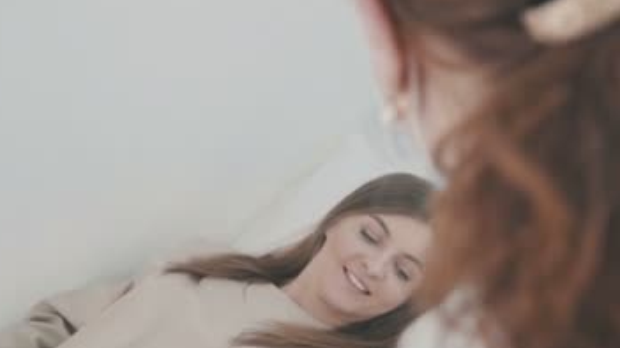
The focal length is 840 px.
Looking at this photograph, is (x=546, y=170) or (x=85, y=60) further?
(x=85, y=60)

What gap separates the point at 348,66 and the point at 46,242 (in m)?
0.63

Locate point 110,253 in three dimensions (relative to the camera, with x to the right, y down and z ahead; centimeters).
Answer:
(-32, 13, 136)

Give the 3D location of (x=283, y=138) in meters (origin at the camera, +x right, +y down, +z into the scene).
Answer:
(-0.05, -0.06, 1.53)

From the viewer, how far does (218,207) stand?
1.48m

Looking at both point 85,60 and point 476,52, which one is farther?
point 85,60

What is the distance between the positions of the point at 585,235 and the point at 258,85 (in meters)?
1.05

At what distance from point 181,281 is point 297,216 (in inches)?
12.0

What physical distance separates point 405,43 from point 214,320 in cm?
68

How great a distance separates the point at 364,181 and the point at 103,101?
1.48ft

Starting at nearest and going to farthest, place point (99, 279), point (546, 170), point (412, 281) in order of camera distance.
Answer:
point (546, 170) → point (412, 281) → point (99, 279)

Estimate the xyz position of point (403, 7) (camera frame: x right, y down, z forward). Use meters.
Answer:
(0.06, -0.10, 0.51)

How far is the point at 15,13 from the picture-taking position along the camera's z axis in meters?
1.08

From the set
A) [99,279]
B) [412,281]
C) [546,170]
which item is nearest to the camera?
[546,170]

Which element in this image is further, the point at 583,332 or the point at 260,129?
the point at 260,129

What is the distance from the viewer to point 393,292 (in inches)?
45.0

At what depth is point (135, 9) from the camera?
1.20m

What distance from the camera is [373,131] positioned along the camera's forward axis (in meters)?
1.45

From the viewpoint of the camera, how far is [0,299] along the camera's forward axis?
124 cm

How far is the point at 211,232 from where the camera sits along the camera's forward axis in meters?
1.49

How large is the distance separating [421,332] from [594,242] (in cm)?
21

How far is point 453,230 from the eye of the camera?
0.47 metres

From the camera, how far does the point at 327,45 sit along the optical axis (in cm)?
150
